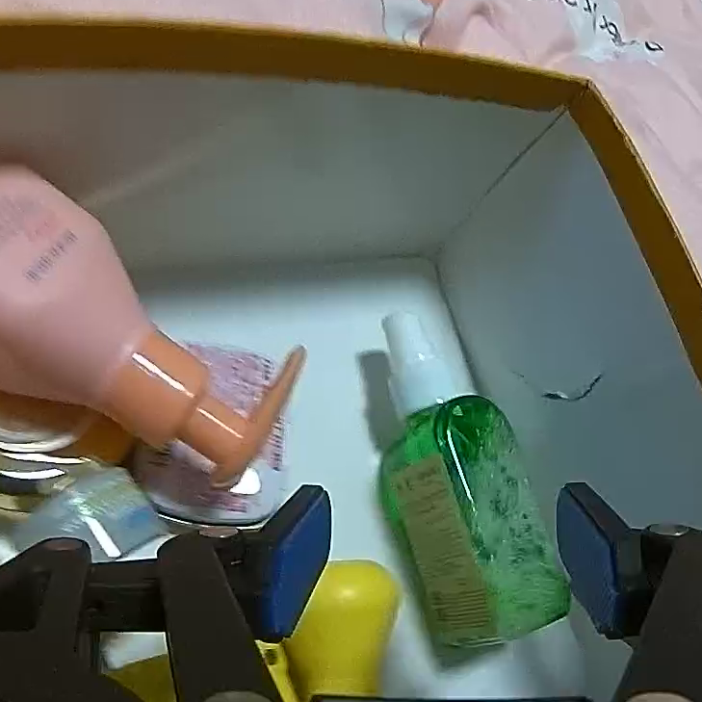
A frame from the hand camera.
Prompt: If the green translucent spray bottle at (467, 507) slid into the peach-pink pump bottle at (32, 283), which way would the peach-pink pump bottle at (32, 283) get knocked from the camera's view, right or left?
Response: left

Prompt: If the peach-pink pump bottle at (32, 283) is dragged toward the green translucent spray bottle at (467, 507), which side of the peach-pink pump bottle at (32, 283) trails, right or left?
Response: left

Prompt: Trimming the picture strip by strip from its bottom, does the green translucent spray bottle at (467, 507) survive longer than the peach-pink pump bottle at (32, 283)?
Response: no

